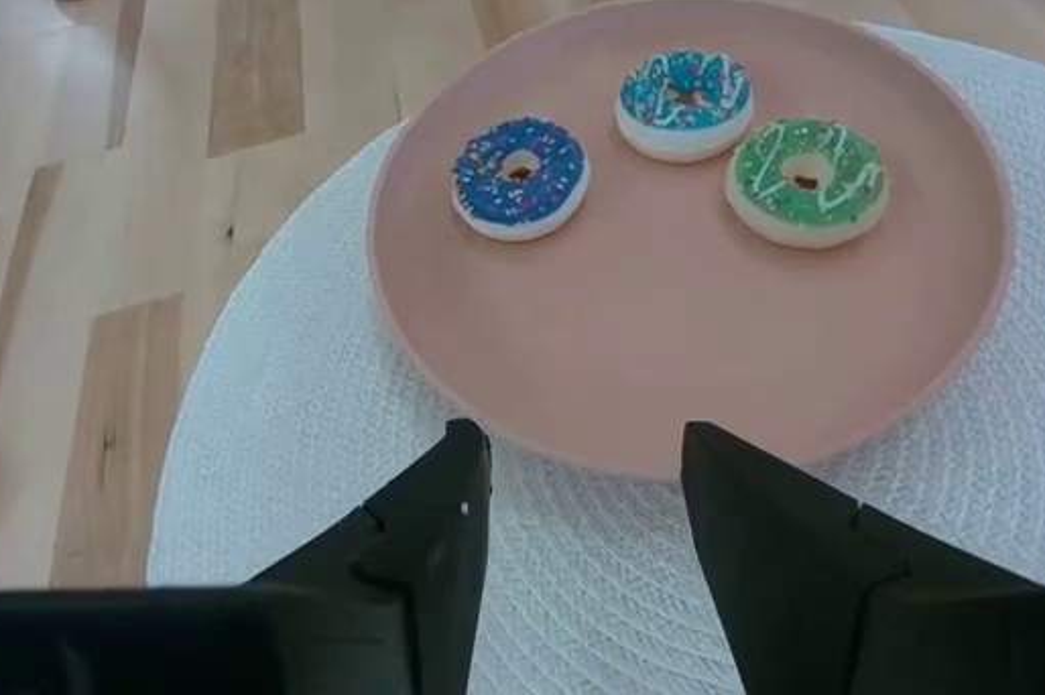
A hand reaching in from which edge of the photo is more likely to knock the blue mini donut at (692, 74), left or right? Right.
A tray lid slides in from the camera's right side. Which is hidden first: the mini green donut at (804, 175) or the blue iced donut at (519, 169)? The mini green donut.
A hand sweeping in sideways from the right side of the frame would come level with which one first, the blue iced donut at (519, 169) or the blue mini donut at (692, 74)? The blue mini donut.
